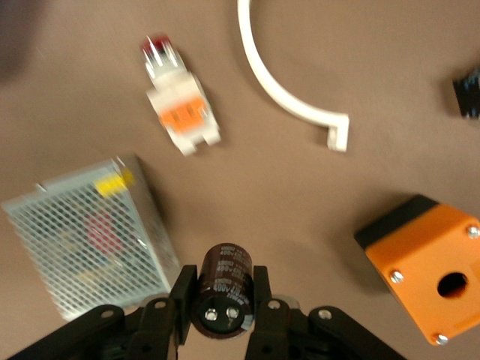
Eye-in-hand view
Figure out the length of the capacitor at (222, 289). Give it in inches.
Best guess, 2 inches.
How wide should I open the fingers to get around the capacitor at (222, 289) in inches?
1 inch or so.
Which of these two is further from the camera: the perforated metal power supply at (91, 233), the holed orange button box at (435, 270)?
The perforated metal power supply is deeper.
Compare the depth of the orange-and-white indicator lamp at (181, 112) and the capacitor at (222, 289); which is closer to the camera?
Going with the capacitor.
